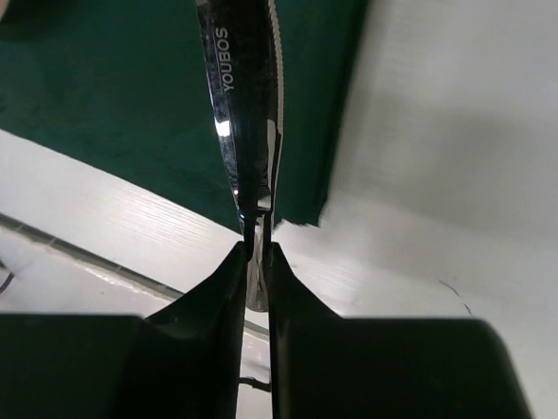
> farther from camera: the shiny steel serrated knife at pixel 242,90 or the spot at 405,27?
That's the spot at 405,27.
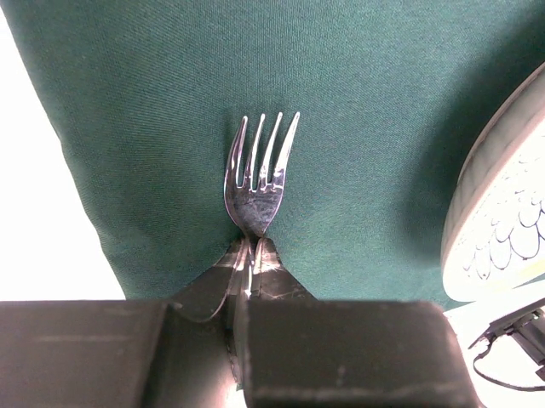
> farther from camera: the mat at pixel 358,102 or the spot at 412,237?
That's the spot at 412,237.
